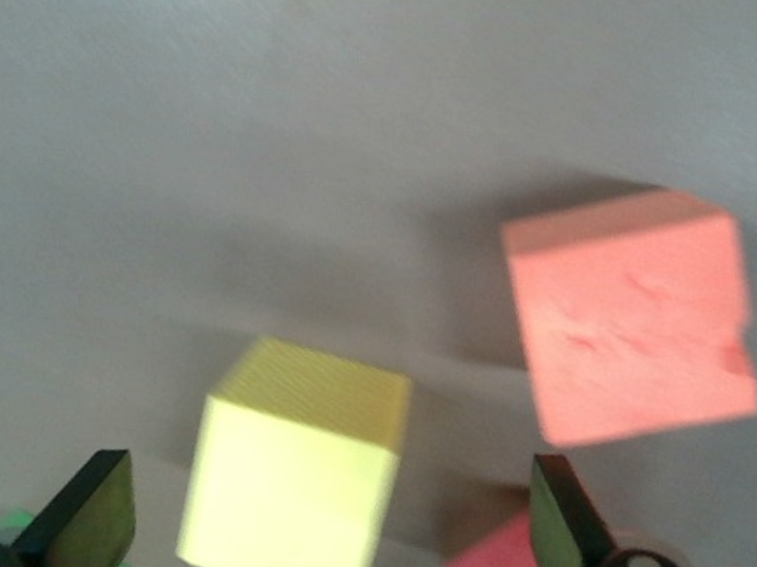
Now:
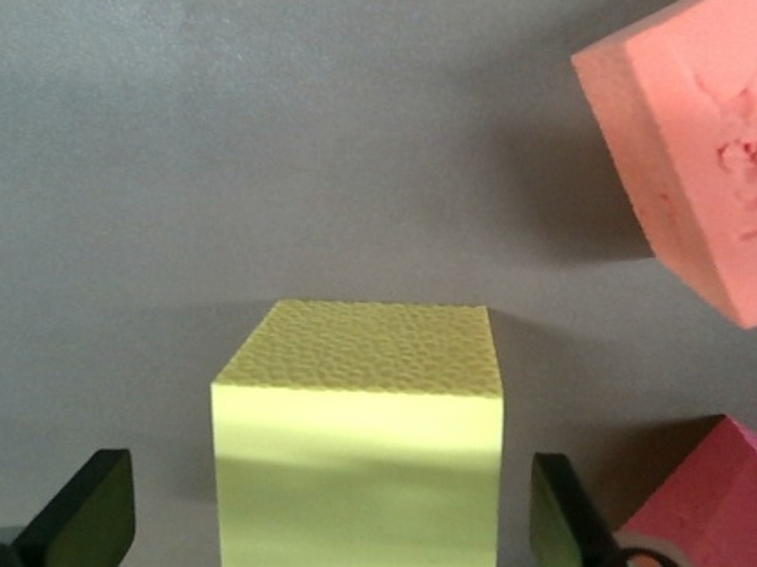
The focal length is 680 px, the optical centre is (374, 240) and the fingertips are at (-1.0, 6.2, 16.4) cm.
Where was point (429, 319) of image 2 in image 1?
[366, 379]
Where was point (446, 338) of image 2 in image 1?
[373, 398]
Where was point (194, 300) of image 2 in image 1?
[204, 322]
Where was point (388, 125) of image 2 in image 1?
[371, 240]
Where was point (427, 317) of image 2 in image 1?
[365, 377]
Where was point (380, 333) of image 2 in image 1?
[330, 384]
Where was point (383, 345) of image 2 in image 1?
[330, 395]
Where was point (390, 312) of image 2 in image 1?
[341, 367]
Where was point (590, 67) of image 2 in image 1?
[507, 243]
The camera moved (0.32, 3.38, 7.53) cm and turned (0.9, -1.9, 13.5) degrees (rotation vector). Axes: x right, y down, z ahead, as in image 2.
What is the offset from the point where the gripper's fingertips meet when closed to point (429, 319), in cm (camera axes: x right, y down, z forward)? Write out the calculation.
Match in image 1: (366, 379)
Lens distortion: small
Corrected for the turn = (366, 379) rotated by (-0.9, 1.9, -13.5) degrees = (422, 386)
Shift in y = 386 - 319 = 67 px
Pixels from centre = 386 - 240 = 146 px
Depth = (focal length * move down - pixels from centre * move ahead) / shift = (680 * 3.38 - 146 * 7.53) / 67 = (2298.4 - 1099.38) / 67 = 1199.02 / 67 = 17.9 cm
Right of the camera = (x - centre x) * depth / focal length = (429 - 374) * 17.9 / 680 = 1.4 cm
Down from the camera = (y - centre y) * depth / focal length = (319 - 240) * 17.9 / 680 = 2.1 cm
From the fingertips = (right, down, depth) - fingertips = (1.4, 2.1, 17.9) - (-1.0, 6.2, 16.4) = (2.4, -4.1, 1.5) cm
Is that point where the fingertips would close? no
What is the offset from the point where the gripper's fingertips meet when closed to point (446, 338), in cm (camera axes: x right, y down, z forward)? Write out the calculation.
Match in image 1: (373, 398)
Lens distortion: small
Corrected for the turn = (373, 398) rotated by (-0.9, 1.9, -13.5) degrees = (434, 403)
Shift in y = 403 - 338 = 65 px
Pixels from centre = 403 - 240 = 163 px
Depth = (focal length * move down - pixels from centre * move ahead) / shift = (680 * 3.38 - 163 * 7.53) / 65 = (2298.4 - 1227.39) / 65 = 1071.01 / 65 = 16.5 cm
Right of the camera = (x - centre x) * depth / focal length = (446 - 374) * 16.5 / 680 = 1.7 cm
Down from the camera = (y - centre y) * depth / focal length = (338 - 240) * 16.5 / 680 = 2.4 cm
From the fingertips = (right, down, depth) - fingertips = (1.7, 2.4, 16.5) - (-1.0, 6.2, 16.4) = (2.7, -3.8, 0.1) cm
Is that point where the fingertips would close? no
